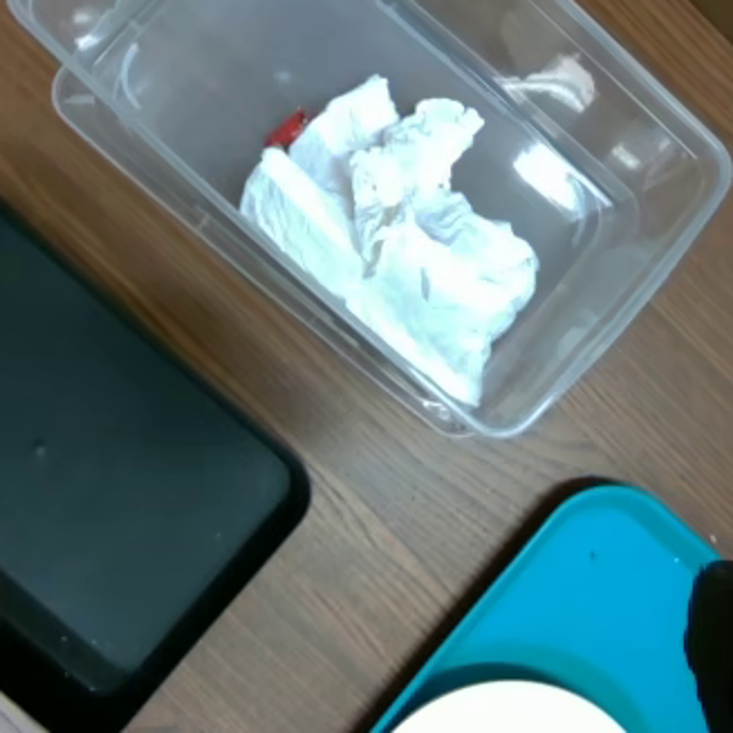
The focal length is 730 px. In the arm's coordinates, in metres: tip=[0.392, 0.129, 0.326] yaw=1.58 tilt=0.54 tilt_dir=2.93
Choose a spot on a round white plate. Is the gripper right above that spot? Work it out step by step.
Round white plate: at (518, 698)
Where the gripper would land: (271, 430)
Error right in the image ≈ 0.144 m
Error up in the image ≈ -0.154 m
Image right, in the arm's axes = (cos(yaw), sin(yaw)) = (cos(1.58), sin(1.58)) = (-0.009, 1.000)
Image up, in the arm's axes = (-sin(yaw), cos(yaw)) = (-1.000, -0.009)
Move = error right · image right + error up · image up = 0.144 · (-0.009, 1.000) + (-0.154) · (-1.000, -0.009) = (0.153, 0.145) m
Target = tip + move = (0.392, 0.129) + (0.153, 0.145) = (0.545, 0.274) m
Length of the move = √(0.153² + 0.145²) = 0.211 m
Lined up (within 0.02 m)? 0.211 ≥ 0.02, so no
